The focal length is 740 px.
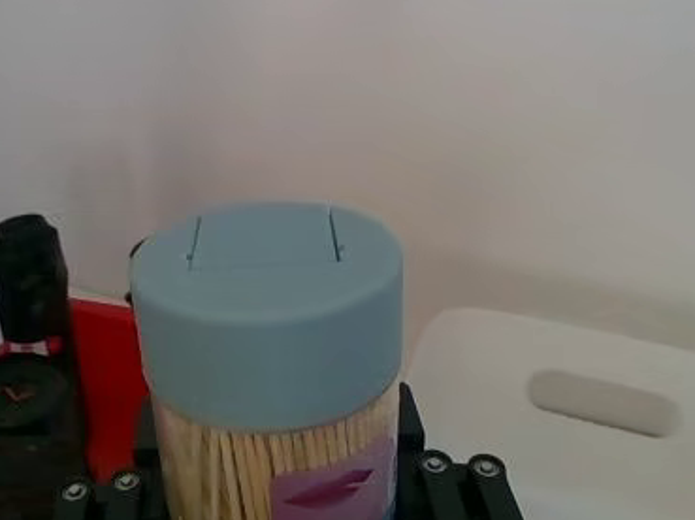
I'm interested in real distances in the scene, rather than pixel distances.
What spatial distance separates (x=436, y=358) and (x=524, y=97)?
158 millimetres

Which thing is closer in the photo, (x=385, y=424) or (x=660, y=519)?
(x=385, y=424)

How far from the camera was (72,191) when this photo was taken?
580 mm

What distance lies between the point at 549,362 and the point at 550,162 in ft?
0.380

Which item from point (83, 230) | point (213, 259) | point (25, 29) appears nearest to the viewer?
point (213, 259)

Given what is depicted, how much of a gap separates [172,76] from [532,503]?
35.4cm

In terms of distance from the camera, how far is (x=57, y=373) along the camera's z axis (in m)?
0.292

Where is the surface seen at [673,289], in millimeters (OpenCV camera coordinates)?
(192, 16, 467)

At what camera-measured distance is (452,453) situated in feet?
1.525

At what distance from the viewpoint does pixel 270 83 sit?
1.580 ft

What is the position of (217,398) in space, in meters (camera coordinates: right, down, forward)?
(-0.020, 0.021, 0.112)

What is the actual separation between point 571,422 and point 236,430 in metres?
0.364

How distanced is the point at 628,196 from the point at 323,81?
0.194m

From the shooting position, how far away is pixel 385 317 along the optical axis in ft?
0.388

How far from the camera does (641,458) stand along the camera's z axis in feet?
1.438

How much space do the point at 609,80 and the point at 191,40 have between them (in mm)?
261

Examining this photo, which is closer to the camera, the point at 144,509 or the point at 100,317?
the point at 144,509

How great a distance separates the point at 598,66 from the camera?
41.5 cm

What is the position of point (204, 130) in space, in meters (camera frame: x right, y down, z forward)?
(-0.102, -0.092, 0.515)

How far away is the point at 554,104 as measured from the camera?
43.3 cm

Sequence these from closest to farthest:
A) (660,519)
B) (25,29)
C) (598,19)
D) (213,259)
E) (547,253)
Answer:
(213,259) < (598,19) < (660,519) < (547,253) < (25,29)

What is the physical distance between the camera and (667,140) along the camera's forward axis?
0.424 m

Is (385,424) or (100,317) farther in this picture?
(100,317)
